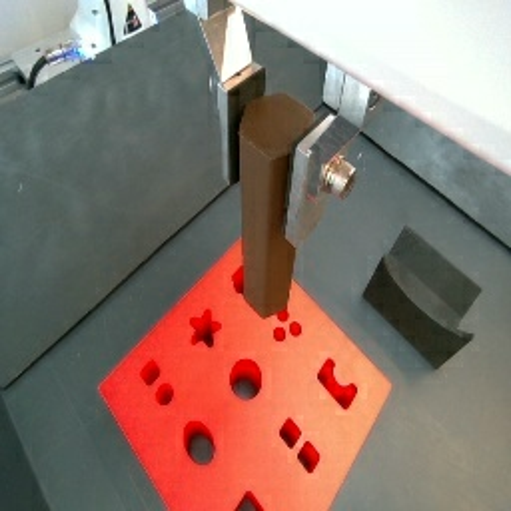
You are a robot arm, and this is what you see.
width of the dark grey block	14.8 centimetres
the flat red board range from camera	38.8 centimetres
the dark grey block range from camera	45.6 centimetres
